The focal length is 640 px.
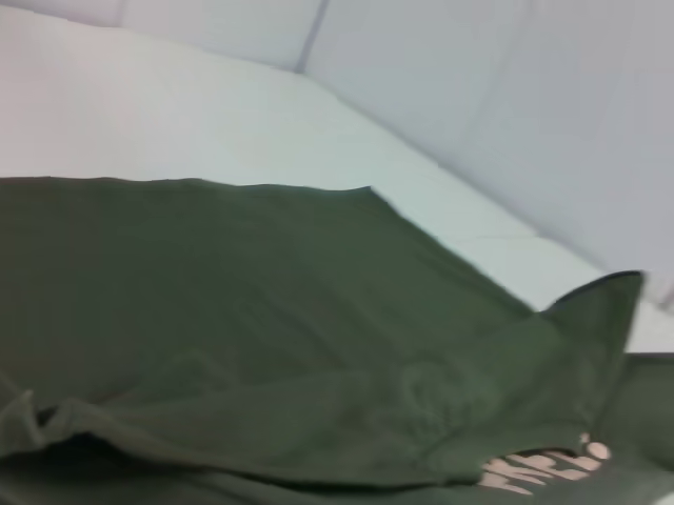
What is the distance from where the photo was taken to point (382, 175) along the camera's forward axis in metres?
0.85

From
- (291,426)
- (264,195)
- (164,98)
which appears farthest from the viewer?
(164,98)

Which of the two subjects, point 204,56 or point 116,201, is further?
point 204,56

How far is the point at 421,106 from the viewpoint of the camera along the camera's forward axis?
1.07m

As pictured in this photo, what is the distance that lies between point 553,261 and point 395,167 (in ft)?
0.82

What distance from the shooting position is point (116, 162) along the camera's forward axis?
1.772 feet

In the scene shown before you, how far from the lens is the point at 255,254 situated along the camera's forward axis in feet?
1.62

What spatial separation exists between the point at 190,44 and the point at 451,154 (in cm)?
45.3

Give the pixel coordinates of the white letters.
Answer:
(542, 467)

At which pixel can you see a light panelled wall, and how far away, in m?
(506,95), 0.966 m

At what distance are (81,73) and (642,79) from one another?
2.258ft

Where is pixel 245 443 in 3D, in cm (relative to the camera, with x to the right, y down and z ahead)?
(-4.0, 9.0, 30.9)

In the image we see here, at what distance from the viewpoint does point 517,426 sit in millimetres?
421

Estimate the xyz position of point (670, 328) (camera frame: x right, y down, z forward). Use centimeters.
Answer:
(40.7, 8.6, 77.5)

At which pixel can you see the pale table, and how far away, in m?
(211, 117), 0.756 m

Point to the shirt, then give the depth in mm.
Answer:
(243, 305), 422 mm

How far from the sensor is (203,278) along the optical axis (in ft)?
1.42

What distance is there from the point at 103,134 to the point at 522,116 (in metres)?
0.62

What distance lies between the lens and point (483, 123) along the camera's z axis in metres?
0.99

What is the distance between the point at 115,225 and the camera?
1.462 feet

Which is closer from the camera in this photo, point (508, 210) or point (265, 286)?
point (265, 286)
